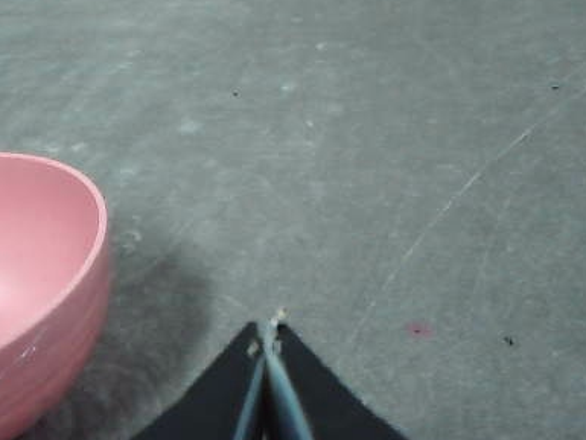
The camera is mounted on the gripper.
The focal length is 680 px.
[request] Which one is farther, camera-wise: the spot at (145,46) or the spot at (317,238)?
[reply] the spot at (145,46)
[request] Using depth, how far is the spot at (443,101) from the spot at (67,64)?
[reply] about 319 millimetres
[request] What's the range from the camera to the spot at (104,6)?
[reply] about 708 millimetres
